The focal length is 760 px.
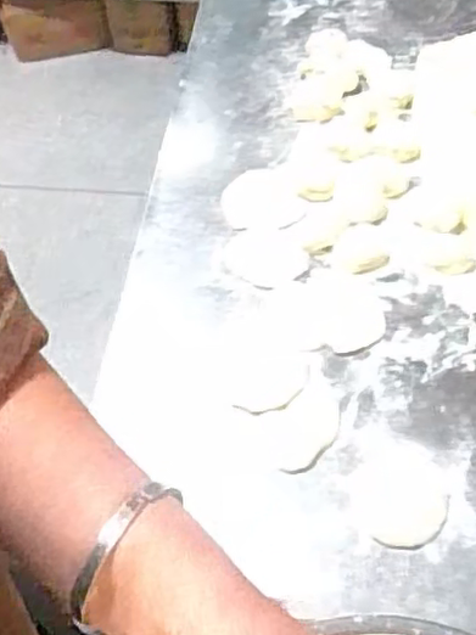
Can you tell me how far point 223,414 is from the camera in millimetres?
613

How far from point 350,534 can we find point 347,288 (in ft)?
0.722

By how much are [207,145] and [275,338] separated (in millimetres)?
240

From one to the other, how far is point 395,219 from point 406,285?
0.245 ft

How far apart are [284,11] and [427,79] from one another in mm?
203

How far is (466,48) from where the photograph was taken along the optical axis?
0.789 meters

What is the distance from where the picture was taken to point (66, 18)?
1.960 m

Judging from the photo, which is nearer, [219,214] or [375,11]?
[219,214]

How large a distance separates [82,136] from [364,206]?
1335mm

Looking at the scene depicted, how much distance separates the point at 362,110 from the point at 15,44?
1.524 m

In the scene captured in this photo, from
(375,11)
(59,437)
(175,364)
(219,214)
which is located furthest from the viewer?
(375,11)

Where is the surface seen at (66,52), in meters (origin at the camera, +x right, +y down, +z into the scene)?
(-0.455, -0.704, 2.041)

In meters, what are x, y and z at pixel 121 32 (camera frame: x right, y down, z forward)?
(-0.301, -0.738, 1.983)

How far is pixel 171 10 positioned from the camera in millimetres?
1905

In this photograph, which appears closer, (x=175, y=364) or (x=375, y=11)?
(x=175, y=364)

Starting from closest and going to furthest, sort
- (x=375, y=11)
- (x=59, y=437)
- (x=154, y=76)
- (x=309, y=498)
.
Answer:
(x=59, y=437) < (x=309, y=498) < (x=375, y=11) < (x=154, y=76)

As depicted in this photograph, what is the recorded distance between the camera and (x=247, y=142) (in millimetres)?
774

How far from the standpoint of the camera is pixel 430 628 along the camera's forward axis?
0.428 meters

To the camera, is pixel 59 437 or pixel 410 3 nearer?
pixel 59 437

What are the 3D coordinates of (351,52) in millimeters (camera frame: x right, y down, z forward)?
(124, -288, 827)

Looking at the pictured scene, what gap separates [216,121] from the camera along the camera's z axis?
2.608 ft

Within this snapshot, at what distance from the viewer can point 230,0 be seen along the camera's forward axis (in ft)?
3.014

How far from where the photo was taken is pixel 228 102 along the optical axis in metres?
0.806
